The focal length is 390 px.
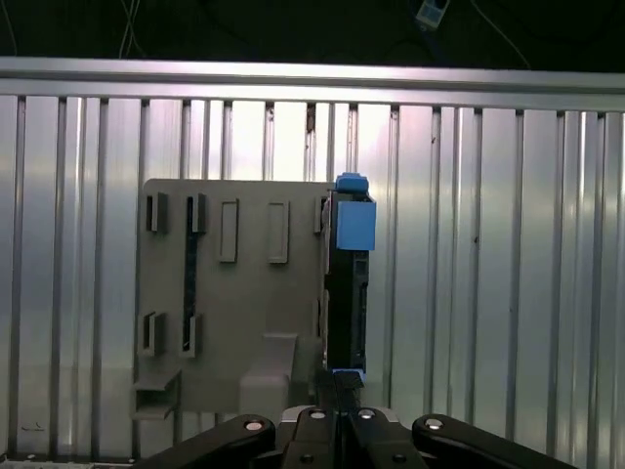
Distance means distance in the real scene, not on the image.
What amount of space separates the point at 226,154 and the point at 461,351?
29.3cm

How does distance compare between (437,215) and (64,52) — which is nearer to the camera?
(437,215)

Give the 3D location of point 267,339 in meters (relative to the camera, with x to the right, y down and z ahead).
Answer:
(-0.040, 0.093, 0.358)

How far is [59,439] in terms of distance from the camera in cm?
37.0

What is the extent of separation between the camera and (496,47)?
3.905ft

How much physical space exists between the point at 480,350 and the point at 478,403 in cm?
5.1

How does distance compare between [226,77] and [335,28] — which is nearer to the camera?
[226,77]

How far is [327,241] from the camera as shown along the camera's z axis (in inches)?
8.69

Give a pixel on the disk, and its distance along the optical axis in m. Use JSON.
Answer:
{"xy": [347, 294], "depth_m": 0.213}

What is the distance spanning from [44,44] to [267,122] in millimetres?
1276

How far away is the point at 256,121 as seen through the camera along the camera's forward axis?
1.214 ft

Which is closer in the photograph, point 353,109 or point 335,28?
point 353,109

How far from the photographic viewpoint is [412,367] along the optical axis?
368 millimetres

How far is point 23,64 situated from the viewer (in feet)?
1.207

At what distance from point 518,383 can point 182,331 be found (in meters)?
0.317

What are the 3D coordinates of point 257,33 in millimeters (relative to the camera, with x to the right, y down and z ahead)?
(-165, -639, 1200)

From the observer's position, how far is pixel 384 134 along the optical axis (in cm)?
37.0

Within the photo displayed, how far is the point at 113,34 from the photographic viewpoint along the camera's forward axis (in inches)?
47.91
